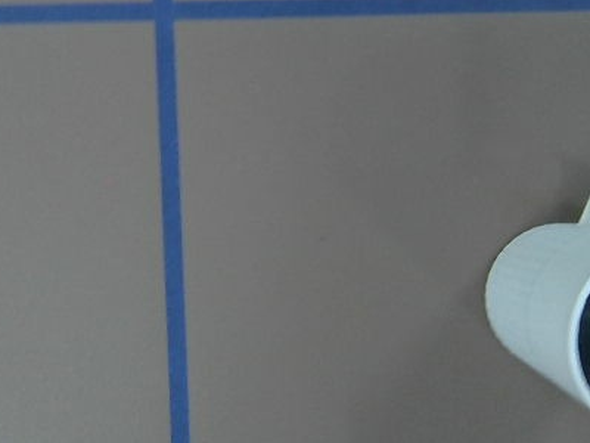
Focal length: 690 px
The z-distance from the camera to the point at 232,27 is three hundred forty-six millimetres.
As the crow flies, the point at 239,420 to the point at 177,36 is two hundred one millimetres.
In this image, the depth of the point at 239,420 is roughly three hundred sixty millimetres.
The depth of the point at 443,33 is three hundred fifty-seven millimetres.
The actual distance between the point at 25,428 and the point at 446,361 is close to two hundred twenty-two millimetres.
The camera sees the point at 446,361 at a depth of three hundred seventy millimetres.
